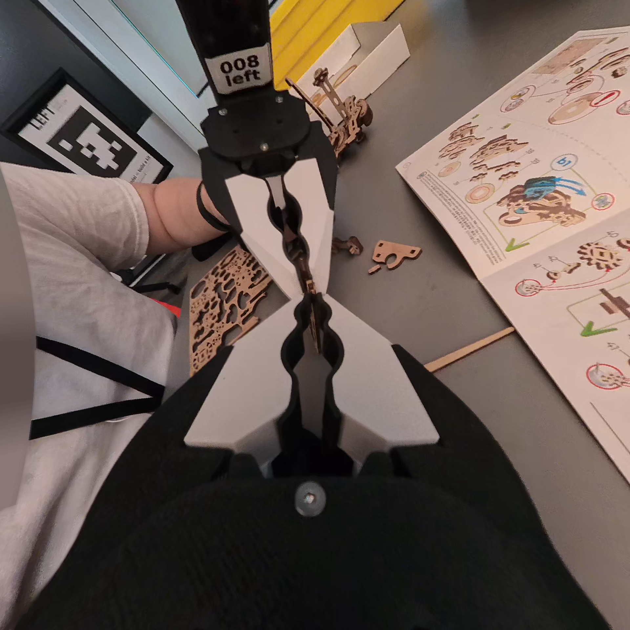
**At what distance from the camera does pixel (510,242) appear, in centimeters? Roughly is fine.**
14 cm

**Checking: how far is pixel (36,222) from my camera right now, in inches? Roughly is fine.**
11 in

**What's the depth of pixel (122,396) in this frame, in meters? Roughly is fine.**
0.29 m

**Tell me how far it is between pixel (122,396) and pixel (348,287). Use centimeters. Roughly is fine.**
27 cm

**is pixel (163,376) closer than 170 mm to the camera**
No

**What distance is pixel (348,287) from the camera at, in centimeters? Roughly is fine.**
21 cm

